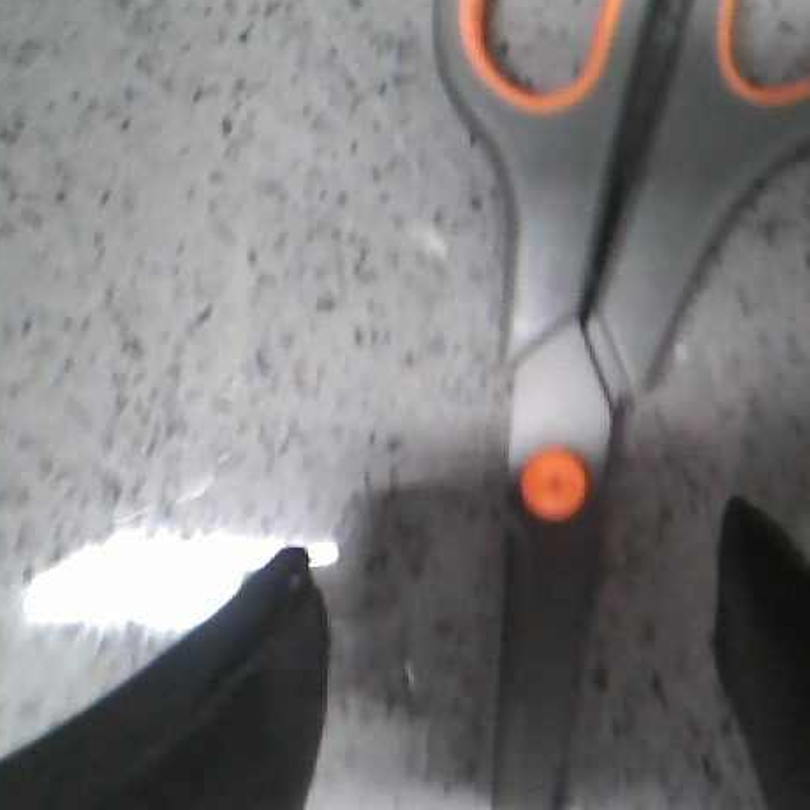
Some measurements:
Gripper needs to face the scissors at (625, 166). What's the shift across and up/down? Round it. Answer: It needs 1 cm right and 5 cm up.
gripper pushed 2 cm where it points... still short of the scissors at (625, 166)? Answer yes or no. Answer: yes
